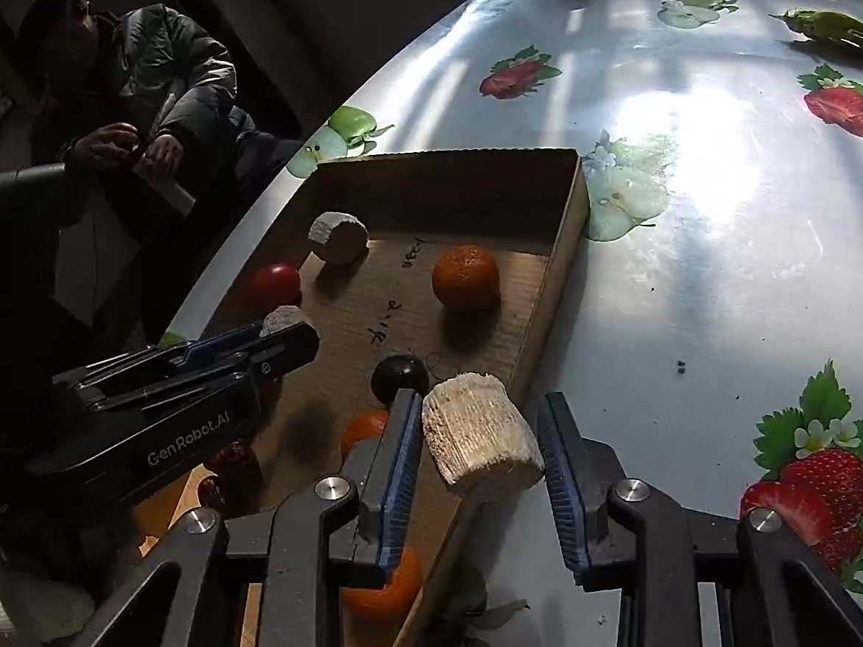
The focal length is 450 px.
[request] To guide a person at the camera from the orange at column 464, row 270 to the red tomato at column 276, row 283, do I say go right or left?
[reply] left
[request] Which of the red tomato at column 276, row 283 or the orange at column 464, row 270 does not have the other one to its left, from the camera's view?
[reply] the red tomato
